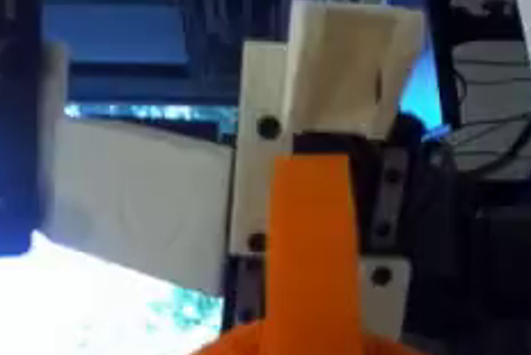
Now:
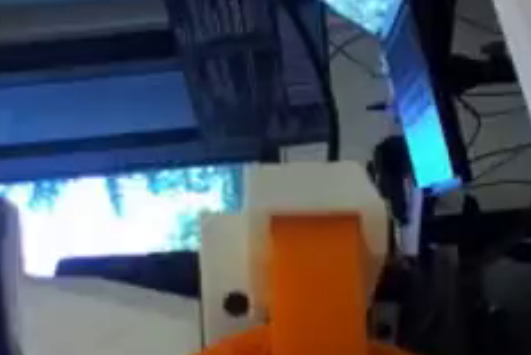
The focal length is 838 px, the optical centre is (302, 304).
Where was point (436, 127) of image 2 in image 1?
[430, 76]
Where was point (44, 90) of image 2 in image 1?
hidden
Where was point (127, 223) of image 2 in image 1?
hidden
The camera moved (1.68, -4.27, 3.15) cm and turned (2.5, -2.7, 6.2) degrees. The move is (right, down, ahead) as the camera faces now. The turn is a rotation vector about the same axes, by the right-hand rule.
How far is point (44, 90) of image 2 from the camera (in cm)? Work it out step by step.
In image 1: hidden, so can't triangulate
Depth ≈ 381.7 cm
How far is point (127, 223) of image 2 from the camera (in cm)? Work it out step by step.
In image 1: hidden, so can't triangulate
Depth ≈ 364.5 cm
